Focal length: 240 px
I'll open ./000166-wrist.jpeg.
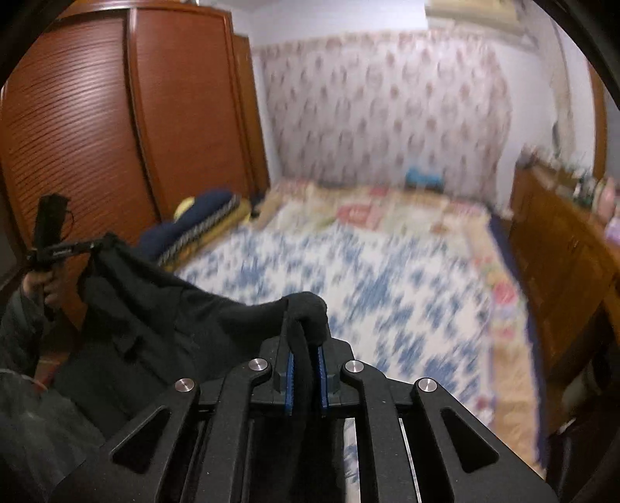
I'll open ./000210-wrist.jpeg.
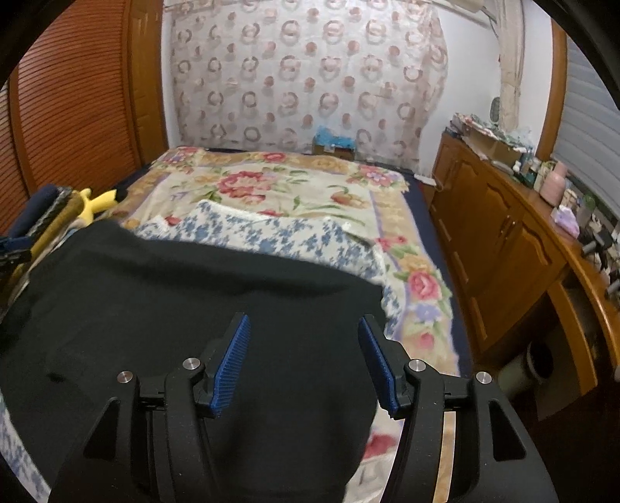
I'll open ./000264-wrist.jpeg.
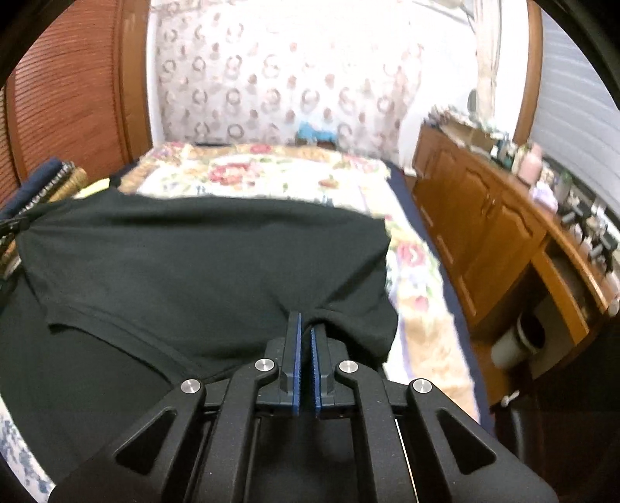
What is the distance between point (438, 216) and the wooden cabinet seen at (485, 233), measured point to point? 55.2 centimetres
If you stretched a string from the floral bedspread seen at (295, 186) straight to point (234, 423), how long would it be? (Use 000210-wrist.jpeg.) 97.8 centimetres
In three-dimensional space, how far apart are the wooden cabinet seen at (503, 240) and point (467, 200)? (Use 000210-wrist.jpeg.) 48.3 centimetres
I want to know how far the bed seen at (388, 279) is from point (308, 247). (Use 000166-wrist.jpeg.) 18.5 centimetres
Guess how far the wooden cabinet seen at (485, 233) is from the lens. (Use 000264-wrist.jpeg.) 93.8 centimetres
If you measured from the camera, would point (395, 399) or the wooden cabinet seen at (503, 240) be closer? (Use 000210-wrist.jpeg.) point (395, 399)
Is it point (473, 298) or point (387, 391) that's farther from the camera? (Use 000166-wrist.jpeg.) point (473, 298)
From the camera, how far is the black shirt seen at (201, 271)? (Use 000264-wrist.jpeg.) 20.0 centimetres
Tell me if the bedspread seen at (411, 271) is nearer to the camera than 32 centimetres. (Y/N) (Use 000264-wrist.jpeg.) N
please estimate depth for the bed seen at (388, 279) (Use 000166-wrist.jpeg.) 38.2 centimetres
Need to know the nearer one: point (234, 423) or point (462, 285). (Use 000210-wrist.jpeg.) point (234, 423)
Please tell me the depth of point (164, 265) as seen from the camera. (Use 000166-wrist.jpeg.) 44.2 centimetres
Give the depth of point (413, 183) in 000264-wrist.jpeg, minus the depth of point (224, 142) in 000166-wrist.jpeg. 59.2 centimetres
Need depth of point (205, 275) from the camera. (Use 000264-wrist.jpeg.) 19.8 centimetres
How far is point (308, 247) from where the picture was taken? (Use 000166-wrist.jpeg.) 50.0 centimetres
